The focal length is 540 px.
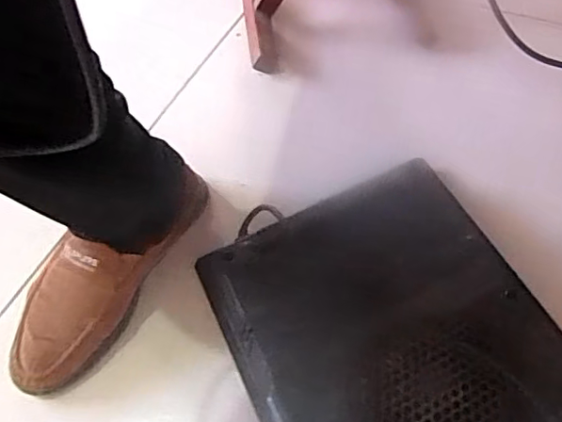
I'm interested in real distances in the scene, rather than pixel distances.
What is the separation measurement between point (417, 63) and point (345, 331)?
0.479 meters

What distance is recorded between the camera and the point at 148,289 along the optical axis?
58.2cm

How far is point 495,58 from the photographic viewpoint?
740 mm

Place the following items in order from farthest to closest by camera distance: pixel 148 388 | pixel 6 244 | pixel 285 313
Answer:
pixel 6 244
pixel 148 388
pixel 285 313

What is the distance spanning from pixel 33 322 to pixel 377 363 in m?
0.321

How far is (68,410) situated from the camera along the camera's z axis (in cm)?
52.5

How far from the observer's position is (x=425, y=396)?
425 millimetres

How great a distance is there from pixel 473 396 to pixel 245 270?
0.765ft

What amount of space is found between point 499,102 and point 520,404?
0.462 meters

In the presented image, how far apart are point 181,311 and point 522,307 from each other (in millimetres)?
340

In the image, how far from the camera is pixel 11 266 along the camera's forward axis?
2.014 feet

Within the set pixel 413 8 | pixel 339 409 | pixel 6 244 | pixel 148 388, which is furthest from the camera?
pixel 413 8

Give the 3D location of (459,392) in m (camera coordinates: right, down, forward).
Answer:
(0.145, 0.147, 0.420)

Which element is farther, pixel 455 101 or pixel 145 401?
pixel 455 101

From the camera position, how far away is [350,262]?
492 mm

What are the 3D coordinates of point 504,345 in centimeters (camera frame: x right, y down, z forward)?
(19.2, 11.6, 43.8)

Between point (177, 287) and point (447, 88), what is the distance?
1.549 feet

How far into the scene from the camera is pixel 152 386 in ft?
1.763

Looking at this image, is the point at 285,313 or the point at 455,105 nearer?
the point at 285,313

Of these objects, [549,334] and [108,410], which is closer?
[549,334]

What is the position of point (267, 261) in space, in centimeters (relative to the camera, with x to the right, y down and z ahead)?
(-1.0, 4.8, 51.9)

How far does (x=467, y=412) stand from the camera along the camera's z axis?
1.349ft

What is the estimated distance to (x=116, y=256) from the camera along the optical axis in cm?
53.5
